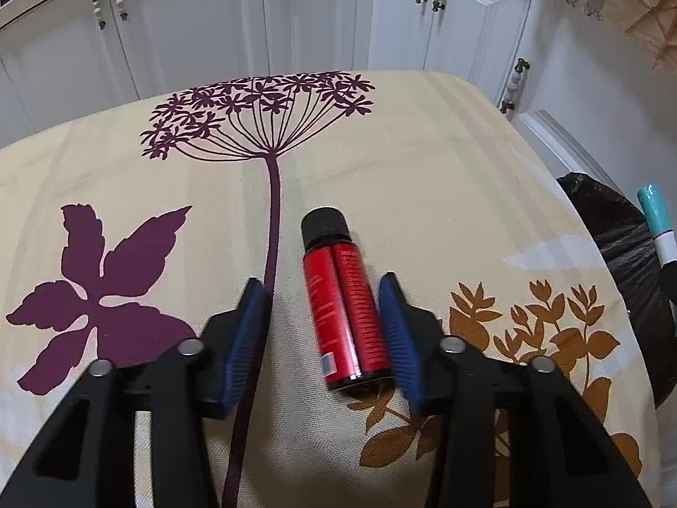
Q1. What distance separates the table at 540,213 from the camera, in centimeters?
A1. Somewhere near 14.9 centimeters.

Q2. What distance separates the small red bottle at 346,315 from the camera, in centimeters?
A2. Somewhere near 10.1 centimeters.

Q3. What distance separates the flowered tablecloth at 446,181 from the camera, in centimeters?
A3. Somewhere near 16.5 centimeters.

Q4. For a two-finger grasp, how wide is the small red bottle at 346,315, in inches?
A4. Close to 0.9 inches.

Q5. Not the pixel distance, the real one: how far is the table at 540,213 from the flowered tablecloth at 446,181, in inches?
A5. ~2.4 inches

